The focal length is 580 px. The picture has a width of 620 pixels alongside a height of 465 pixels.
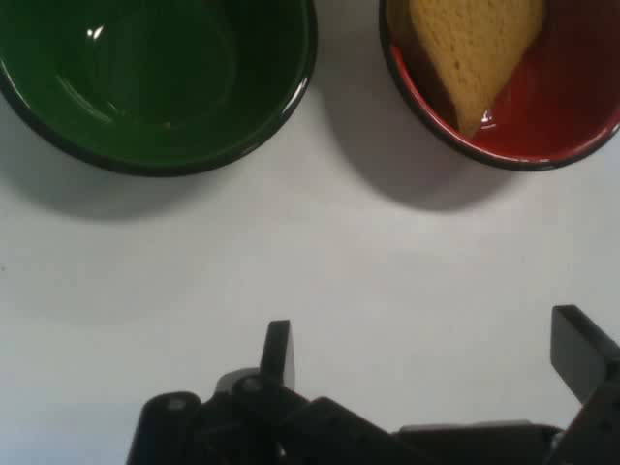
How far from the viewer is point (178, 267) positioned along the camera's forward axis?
0.359m

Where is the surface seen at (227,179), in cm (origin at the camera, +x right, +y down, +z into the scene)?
(-5.2, -3.3, 36.8)

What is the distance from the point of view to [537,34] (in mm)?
371

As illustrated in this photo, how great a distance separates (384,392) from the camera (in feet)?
1.226

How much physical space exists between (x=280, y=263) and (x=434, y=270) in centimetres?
10.3

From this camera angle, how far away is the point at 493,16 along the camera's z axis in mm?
333

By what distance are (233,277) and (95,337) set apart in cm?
8.7

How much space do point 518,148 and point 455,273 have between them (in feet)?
0.295

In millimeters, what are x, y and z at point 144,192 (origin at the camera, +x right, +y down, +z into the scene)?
(-101, -24, 358)

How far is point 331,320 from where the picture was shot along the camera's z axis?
1.223 feet

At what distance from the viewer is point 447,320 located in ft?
1.269

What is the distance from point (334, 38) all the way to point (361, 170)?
0.290 ft

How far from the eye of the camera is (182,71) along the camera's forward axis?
1.178 ft

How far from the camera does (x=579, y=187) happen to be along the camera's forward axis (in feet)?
1.356

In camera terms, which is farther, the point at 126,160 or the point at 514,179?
the point at 514,179

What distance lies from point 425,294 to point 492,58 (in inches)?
5.97

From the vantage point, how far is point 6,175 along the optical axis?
1.126 ft

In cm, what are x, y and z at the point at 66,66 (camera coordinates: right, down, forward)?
(-13.7, -9.3, 33.1)

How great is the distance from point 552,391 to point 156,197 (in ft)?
0.948
